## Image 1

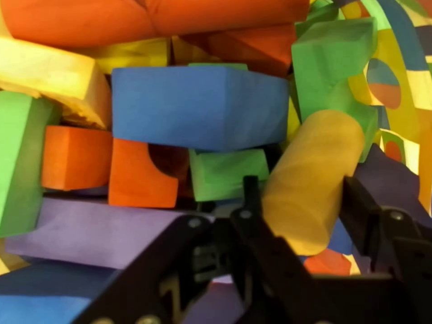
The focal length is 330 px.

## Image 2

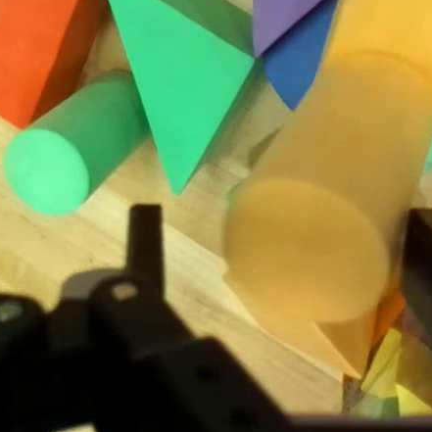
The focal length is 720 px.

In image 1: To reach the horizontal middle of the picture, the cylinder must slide left.
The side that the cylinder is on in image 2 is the left.
